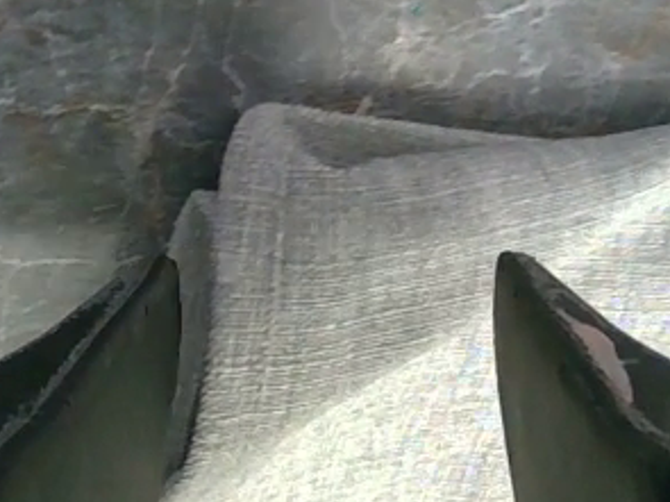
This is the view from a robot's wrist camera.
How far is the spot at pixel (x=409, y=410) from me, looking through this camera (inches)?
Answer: 8 inches.
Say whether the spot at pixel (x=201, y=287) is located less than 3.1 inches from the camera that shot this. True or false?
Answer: False.
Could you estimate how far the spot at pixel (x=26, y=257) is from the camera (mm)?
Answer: 154 millimeters.
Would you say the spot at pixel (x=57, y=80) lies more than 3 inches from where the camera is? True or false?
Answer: True.
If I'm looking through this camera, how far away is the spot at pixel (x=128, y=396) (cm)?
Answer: 11 centimeters.
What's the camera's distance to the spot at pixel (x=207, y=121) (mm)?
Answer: 156 millimeters.
